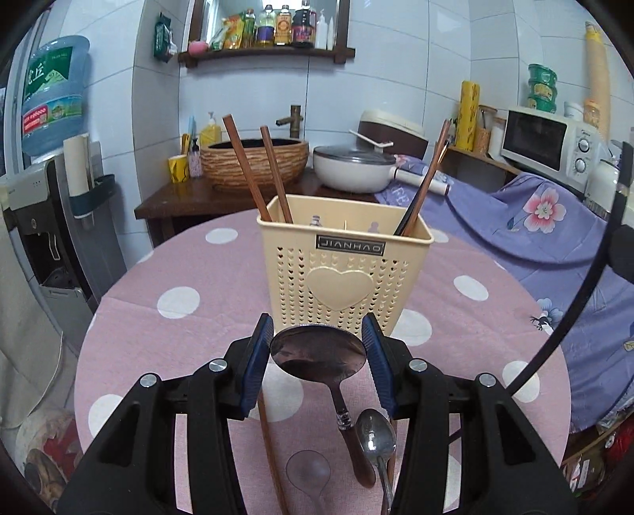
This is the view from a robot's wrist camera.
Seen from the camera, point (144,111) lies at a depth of 22.7in.
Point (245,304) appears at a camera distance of 12.7in.
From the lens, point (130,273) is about 13.9in away.
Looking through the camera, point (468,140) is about 36.1in away.
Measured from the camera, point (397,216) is 9.4in away.
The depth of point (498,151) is 30.7in.
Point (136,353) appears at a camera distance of 8.8in.
